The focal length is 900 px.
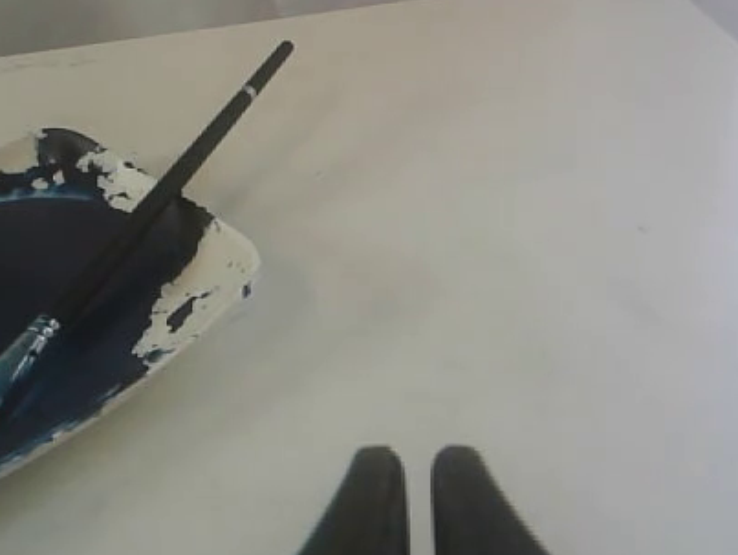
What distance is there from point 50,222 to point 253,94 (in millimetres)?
136

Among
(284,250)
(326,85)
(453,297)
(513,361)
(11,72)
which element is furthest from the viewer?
(11,72)

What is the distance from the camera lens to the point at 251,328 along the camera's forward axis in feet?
1.328

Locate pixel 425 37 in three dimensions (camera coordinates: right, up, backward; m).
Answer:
(0.041, 0.175, -0.656)

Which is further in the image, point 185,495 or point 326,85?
point 326,85

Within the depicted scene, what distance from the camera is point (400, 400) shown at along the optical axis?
35.6 centimetres

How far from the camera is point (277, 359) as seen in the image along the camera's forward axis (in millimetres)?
385

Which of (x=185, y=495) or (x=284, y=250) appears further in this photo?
(x=284, y=250)

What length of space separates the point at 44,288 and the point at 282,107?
0.213 meters

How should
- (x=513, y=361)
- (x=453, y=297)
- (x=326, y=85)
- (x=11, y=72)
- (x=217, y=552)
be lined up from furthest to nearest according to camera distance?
(x=11, y=72) > (x=326, y=85) > (x=453, y=297) > (x=513, y=361) > (x=217, y=552)

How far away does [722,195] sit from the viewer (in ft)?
1.459

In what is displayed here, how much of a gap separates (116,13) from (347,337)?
0.505 metres

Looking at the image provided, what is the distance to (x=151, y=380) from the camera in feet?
1.144

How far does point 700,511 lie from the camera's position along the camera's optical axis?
0.296m

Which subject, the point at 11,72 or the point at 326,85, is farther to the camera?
the point at 11,72

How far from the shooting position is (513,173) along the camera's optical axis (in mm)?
487

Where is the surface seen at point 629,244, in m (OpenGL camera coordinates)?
(0.122, 0.016, -0.422)

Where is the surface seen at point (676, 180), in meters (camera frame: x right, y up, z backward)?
(0.158, 0.050, -0.461)

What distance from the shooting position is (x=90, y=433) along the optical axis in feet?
1.192

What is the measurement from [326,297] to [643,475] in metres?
0.167

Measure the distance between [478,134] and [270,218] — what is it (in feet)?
0.451

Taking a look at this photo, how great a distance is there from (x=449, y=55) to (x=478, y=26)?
2.12 inches

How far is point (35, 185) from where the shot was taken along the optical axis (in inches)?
20.40
